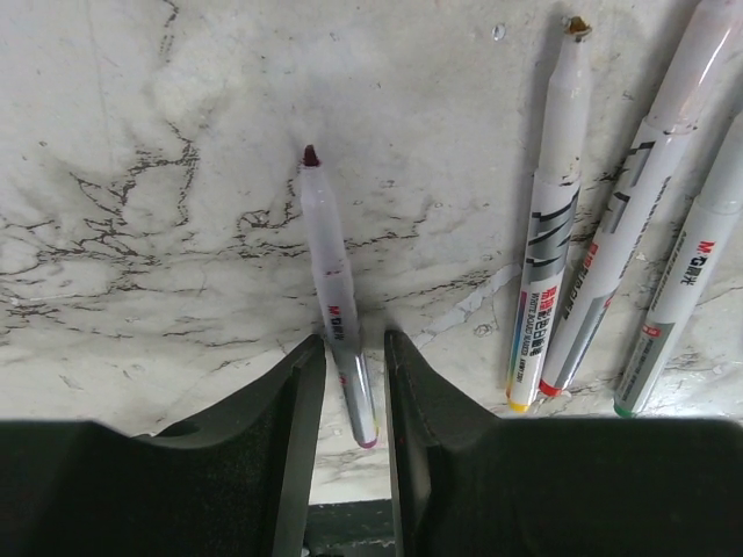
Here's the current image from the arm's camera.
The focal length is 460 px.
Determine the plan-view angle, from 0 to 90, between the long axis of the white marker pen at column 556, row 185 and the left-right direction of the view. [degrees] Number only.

82

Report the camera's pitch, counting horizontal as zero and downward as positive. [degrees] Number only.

45

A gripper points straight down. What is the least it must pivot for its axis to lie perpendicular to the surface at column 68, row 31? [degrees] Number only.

0

